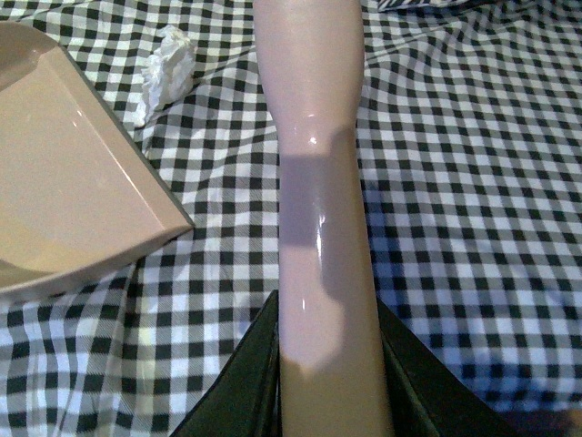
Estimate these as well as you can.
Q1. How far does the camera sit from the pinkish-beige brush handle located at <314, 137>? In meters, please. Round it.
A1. The camera is 0.10 m from the pinkish-beige brush handle located at <314, 137>.

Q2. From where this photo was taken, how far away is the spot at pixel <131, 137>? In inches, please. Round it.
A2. The depth is 11 in.

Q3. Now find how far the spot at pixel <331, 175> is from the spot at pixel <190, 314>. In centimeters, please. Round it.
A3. They're about 18 cm apart.

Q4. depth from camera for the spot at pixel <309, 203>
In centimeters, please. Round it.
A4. Roughly 9 cm from the viewpoint.

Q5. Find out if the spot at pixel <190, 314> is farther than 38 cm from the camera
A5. no

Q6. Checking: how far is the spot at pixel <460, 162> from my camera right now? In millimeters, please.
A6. About 308 mm from the camera.

